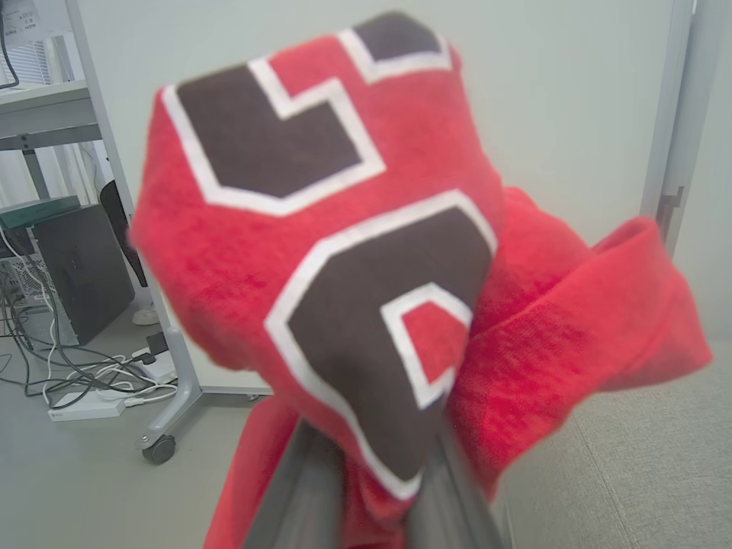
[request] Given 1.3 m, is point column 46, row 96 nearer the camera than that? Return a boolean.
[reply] True
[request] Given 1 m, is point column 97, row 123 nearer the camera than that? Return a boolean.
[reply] True
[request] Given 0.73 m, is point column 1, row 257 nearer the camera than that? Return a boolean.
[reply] False
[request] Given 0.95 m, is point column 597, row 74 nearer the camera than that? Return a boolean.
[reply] True
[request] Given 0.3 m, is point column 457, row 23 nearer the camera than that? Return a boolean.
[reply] False
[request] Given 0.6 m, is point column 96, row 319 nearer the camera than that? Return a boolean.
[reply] False
